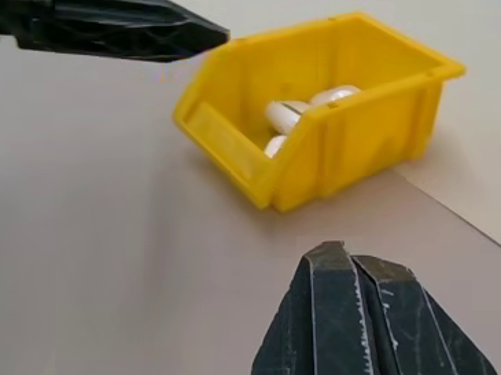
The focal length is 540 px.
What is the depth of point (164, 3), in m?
0.246
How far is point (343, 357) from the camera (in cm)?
6.3
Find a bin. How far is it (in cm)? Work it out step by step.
Pixel: (363, 133)
Endpoints: (205, 151), (434, 51)
Size in pixels = sqrt((434 - 205)**2 + (151 - 51)**2) = 250 px
Physical size ~ 17.1 cm
Depth = focal length * physical size / size in pixels = 540 * 17.1 / 250 = 36.9 cm
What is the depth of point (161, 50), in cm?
25.5
